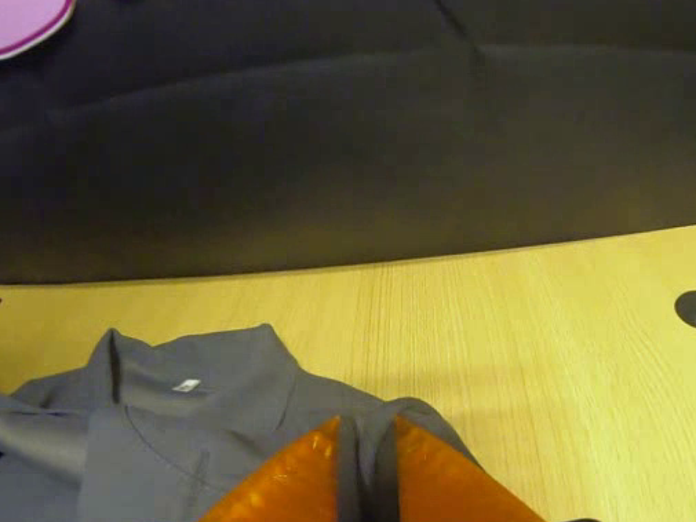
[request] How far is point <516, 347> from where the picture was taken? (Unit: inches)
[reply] 12.8 inches
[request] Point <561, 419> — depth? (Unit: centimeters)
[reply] 26.0 centimeters
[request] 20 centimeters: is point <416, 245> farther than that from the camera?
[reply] Yes
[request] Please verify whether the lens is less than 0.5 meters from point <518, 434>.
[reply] Yes
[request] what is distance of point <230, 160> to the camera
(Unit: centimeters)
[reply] 34.3 centimeters
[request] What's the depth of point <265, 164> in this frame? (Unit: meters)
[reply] 0.345 meters
